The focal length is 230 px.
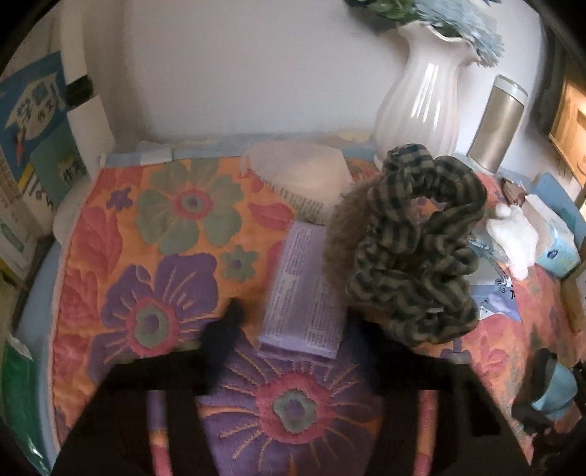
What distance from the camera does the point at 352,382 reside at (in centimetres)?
10.1

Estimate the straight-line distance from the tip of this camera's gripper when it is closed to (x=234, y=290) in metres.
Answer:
0.034

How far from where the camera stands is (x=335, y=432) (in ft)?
0.271

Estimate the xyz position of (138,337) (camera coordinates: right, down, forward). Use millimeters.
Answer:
(-91, 56, 105)

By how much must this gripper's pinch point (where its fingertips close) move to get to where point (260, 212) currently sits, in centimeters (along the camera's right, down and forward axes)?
(-2.2, -5.9, 4.0)

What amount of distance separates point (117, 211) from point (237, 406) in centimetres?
17.1

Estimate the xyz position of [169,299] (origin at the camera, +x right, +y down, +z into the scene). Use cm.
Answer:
(-7.5, 3.4, 12.2)

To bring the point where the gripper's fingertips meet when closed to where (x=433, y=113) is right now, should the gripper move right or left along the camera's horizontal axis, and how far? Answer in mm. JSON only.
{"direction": "right", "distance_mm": 126}

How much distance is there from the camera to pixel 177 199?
0.563 ft

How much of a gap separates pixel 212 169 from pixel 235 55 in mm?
144

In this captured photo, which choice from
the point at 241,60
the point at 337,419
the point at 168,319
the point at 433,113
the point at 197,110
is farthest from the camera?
the point at 197,110

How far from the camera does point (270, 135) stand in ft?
0.860

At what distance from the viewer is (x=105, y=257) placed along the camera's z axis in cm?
13.1

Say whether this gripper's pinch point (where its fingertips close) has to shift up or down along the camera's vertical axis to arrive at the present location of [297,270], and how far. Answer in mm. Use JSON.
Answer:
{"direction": "up", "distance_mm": 21}

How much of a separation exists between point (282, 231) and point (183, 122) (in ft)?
0.698

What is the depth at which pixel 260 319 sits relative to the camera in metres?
0.120

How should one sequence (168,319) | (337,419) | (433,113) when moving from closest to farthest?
(337,419)
(168,319)
(433,113)

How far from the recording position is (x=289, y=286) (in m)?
0.113

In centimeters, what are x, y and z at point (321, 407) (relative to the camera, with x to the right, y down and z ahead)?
(1.6, 8.3, 9.2)

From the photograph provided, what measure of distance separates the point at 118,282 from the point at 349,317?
152 millimetres

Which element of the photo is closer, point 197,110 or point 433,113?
point 433,113

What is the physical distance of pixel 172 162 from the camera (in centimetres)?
19.0

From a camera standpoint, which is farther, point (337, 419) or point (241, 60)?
point (241, 60)

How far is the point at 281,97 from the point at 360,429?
0.319m

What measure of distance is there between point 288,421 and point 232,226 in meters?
0.132

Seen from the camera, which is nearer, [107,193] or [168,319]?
[168,319]

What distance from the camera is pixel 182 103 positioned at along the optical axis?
0.709ft
